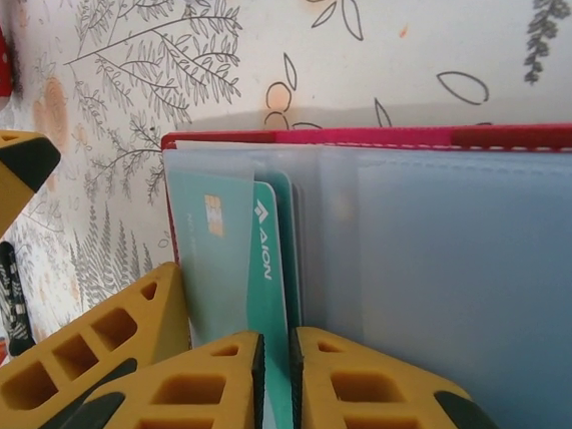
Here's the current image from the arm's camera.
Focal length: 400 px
### Camera distance of the teal credit card near [266, 266]? A rough figure will do.
0.09 m

### Please give distance of the paler chip card near [210, 256] from the teal credit card near [266, 266]. A rough figure will do.
0.03 m

### Tell me how far into the scene the table near [435, 45] sits, measured from the camera. A rough figure will do.
0.07 m

### From this vantage point, how far off is point [82, 131]? A rough figure will do.
0.21 m

### What depth would a depth sensor at the camera report for the card holder near [435, 266]? A rough figure will do.
0.07 m

### What's the depth to point [99, 205]? A rough figure will do.
0.21 m

